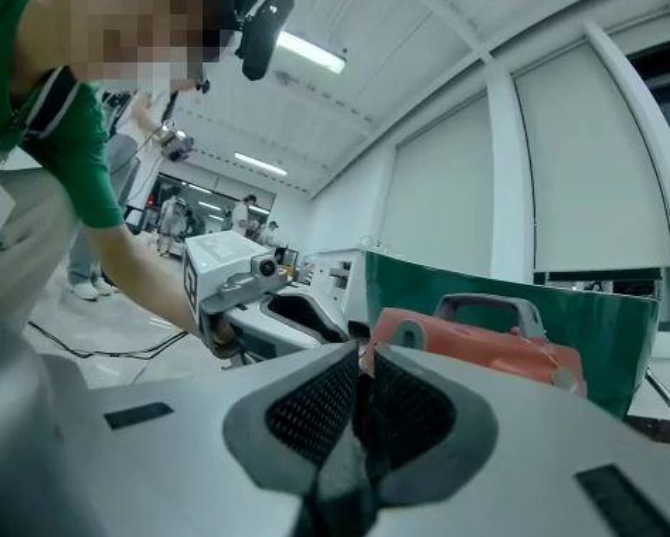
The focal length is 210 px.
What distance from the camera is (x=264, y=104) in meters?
2.746

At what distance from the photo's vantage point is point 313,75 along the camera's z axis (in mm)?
2029

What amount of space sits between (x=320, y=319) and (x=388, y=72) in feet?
8.910

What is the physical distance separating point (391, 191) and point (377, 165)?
543mm

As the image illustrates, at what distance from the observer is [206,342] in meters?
0.212

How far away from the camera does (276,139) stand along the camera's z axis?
3.715 metres

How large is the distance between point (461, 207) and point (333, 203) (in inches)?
110.55

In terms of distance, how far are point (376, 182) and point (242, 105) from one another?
8.551 ft

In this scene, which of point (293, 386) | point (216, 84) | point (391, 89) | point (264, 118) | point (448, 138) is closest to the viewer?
point (293, 386)

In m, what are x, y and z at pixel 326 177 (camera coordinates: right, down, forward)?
(-0.222, -1.936, 4.364)

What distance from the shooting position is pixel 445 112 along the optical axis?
1751mm

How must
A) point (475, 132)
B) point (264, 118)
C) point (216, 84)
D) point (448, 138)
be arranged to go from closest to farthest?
point (475, 132) < point (448, 138) < point (216, 84) < point (264, 118)

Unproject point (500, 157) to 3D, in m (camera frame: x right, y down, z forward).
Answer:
(1.099, -0.726, 1.049)

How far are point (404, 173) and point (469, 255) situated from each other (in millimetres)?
1438

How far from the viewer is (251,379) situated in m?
0.073

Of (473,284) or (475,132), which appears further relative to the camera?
(475,132)

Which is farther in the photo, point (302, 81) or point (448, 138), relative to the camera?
point (302, 81)

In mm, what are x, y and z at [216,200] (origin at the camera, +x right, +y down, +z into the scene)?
(-3122, -1661, 5139)

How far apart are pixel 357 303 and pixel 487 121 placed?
1.947 m

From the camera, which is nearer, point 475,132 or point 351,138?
point 475,132

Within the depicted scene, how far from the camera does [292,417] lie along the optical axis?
0.073m

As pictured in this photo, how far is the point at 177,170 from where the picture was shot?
477.7 cm

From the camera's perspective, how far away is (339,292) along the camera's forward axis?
5.694 ft
